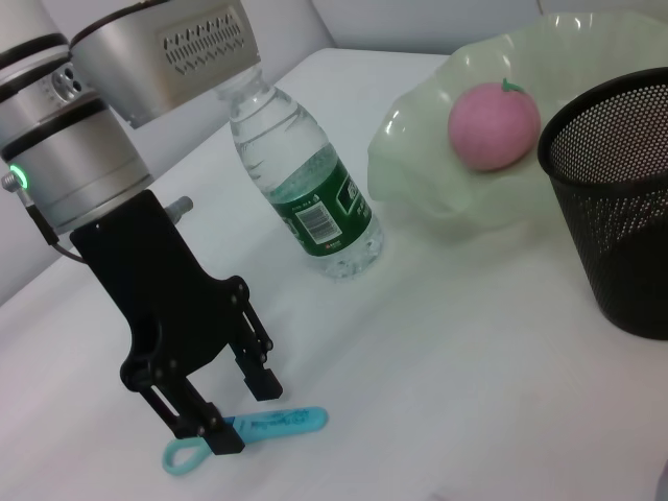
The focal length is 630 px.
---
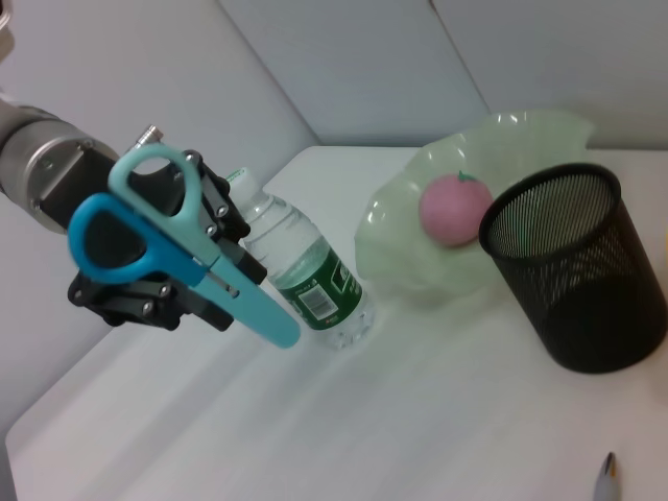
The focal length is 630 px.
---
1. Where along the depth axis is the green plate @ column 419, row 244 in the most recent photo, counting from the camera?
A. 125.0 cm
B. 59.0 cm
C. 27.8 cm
B
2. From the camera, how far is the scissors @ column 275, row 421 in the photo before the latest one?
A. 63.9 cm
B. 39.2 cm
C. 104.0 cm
B
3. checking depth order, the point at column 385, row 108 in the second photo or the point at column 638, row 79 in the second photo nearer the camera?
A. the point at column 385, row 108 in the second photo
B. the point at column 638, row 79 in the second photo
B
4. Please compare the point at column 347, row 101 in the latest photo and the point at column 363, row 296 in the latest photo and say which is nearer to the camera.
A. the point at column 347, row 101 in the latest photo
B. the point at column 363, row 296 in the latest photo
B
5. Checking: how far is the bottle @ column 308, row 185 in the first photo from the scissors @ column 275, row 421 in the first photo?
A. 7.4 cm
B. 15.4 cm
B
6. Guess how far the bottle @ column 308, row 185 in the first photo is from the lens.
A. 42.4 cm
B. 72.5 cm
A
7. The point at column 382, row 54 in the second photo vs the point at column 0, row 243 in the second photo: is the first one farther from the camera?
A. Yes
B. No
B
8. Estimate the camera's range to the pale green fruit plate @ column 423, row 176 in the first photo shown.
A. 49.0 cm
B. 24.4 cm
A
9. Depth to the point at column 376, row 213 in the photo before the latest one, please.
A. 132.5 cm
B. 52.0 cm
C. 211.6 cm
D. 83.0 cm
B
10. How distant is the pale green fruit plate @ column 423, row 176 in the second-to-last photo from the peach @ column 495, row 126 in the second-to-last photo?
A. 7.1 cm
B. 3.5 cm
A
